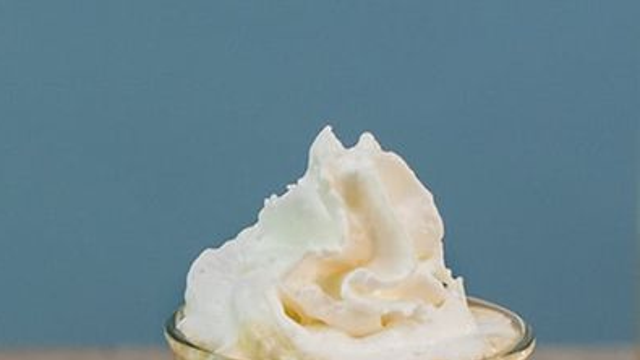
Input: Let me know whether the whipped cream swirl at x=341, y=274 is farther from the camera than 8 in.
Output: Yes.
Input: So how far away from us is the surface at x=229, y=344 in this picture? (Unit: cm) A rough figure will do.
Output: 47
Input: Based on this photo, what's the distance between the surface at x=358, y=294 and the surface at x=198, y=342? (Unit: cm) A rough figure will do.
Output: 2
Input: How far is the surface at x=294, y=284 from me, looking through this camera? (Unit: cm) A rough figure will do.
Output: 47
